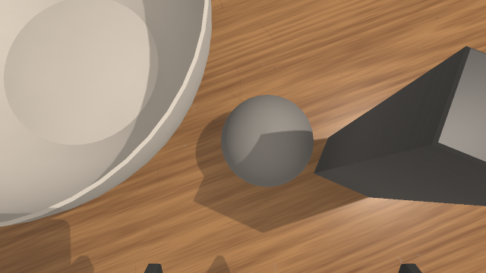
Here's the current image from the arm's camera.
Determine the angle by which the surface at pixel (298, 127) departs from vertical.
53 degrees.
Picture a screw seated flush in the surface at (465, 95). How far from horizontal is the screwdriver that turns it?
90 degrees.
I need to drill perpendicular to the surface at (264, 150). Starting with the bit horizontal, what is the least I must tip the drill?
68 degrees.
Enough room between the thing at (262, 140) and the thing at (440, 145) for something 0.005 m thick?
Yes.
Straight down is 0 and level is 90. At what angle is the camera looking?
10 degrees.
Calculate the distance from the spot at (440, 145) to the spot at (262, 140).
0.098 m.
